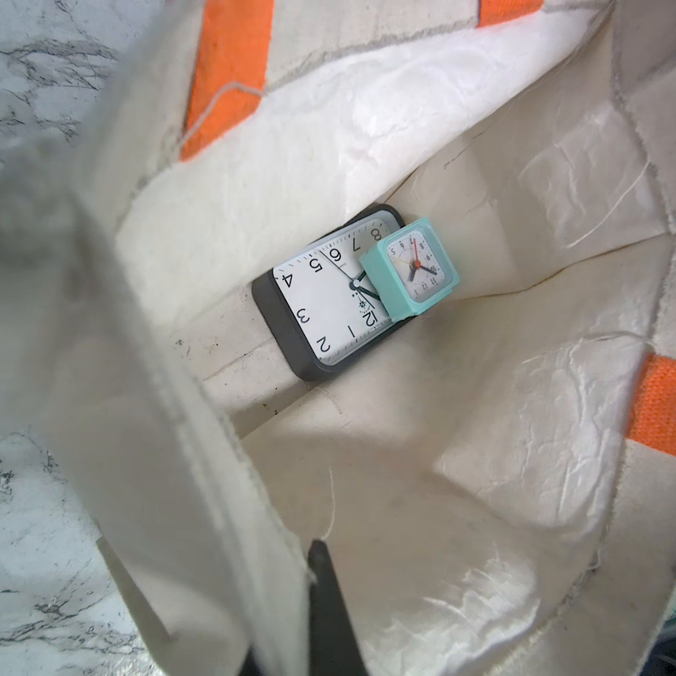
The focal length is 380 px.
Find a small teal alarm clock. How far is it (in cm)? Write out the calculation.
Position in the image: (406, 263)
Edges: (390, 234), (430, 307)
Apparent size = sqrt((430 - 390)^2 + (307 - 234)^2) = 83 px
Real size: about 6.2 cm
Depth = focal length * real size / apparent size = 380 * 6.2 / 83 = 28.4 cm
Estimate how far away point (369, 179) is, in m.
0.173
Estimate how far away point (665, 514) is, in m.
0.169
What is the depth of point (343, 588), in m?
0.158
